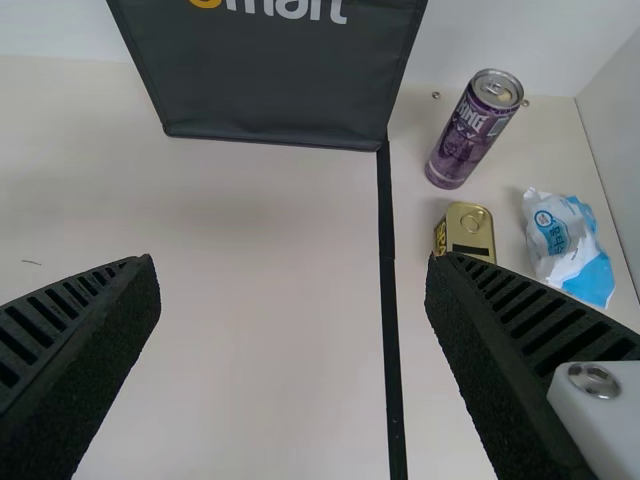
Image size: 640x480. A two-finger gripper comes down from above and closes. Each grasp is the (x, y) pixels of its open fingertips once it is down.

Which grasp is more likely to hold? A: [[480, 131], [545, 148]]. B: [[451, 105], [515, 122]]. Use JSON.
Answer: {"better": "B", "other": "finger_hits_object"}

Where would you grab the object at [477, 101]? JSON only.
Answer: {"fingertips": [[451, 93], [517, 127]]}

